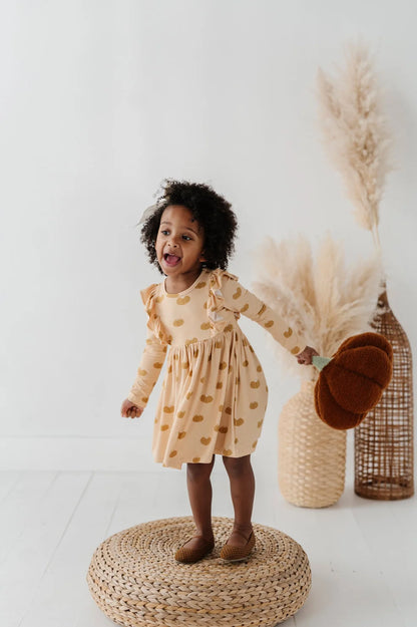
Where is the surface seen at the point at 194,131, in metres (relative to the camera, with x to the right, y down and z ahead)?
(-0.05, -0.61, 2.47)

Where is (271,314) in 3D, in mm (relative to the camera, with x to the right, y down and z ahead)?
(142, 2, 1662)

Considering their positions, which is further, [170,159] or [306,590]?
[170,159]

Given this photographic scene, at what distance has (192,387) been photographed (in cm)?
157

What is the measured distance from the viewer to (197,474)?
1618 millimetres

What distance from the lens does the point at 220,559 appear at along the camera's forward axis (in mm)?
1597

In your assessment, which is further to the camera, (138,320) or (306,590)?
(138,320)

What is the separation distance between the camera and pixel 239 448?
1568 millimetres

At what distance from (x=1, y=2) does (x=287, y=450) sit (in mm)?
1743

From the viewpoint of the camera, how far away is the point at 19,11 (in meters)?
2.45

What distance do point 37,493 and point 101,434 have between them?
0.33 meters

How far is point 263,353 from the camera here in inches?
99.5

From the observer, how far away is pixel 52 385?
2.56m

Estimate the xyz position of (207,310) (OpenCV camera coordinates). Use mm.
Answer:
(-1, -6, 1586)

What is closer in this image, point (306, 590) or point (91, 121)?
point (306, 590)

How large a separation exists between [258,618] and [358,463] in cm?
100

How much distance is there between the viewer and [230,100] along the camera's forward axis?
246 centimetres

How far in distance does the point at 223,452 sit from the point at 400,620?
49 centimetres

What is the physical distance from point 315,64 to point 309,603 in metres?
1.68

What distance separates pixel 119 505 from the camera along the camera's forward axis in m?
2.23

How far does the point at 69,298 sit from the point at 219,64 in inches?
36.7
